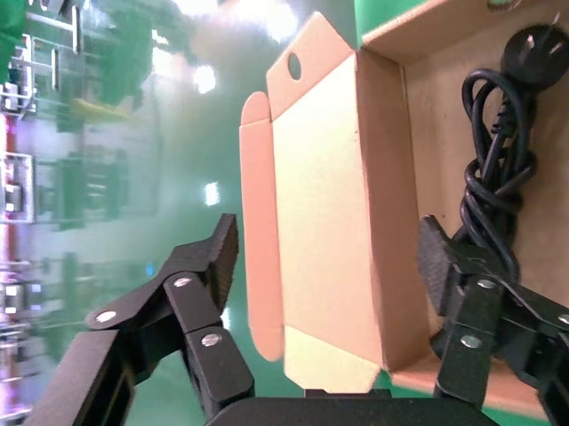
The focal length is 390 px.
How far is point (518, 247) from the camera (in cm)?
25.3
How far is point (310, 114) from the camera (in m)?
0.37
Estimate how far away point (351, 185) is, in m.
0.31
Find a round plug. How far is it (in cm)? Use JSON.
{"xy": [538, 53], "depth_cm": 21.8}
